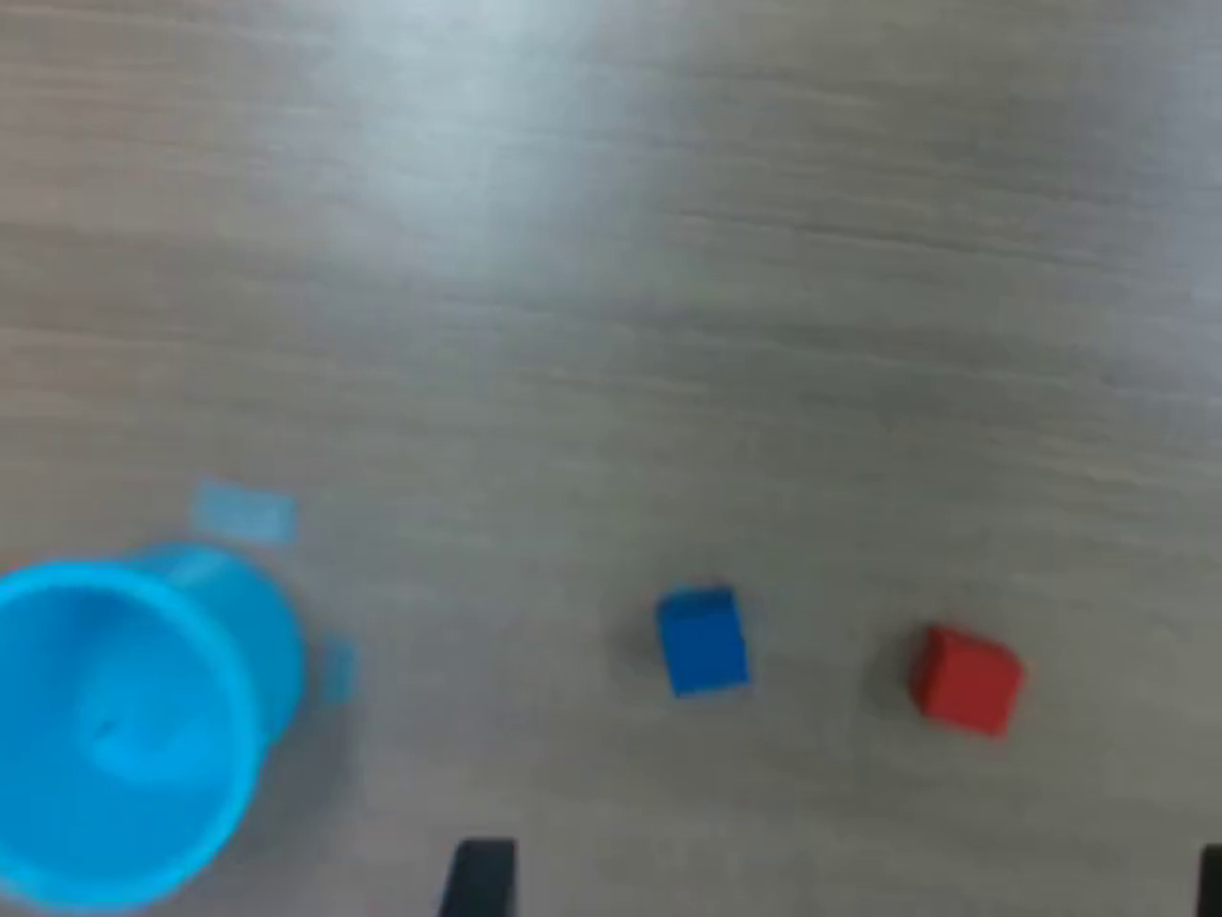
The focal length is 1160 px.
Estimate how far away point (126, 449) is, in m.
0.401
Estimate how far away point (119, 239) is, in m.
0.395
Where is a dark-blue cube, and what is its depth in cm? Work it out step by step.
Location: (697, 619)
Edges: (664, 647), (742, 631)
Apparent size = sqrt((742 - 664)^2 + (647 - 631)^2) = 80 px
True size ≈ 2.5 cm
Distance = focal length * true size / apparent size = 1160 * 2.5 / 80 = 36.2 cm
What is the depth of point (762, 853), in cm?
40.5
